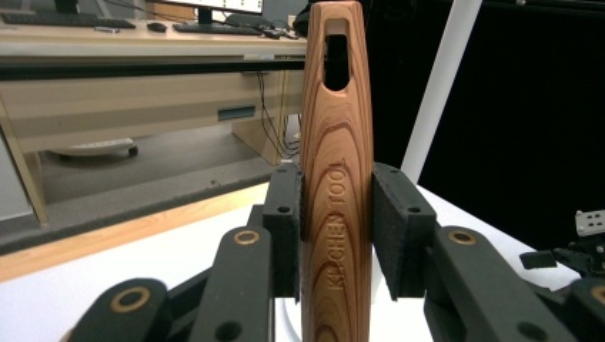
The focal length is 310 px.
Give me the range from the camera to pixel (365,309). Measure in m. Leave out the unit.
0.094
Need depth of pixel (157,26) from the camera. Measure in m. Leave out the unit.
1.395
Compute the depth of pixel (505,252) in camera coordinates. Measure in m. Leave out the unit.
0.514
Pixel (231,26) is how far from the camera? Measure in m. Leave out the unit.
1.783
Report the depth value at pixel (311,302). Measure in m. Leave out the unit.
0.095
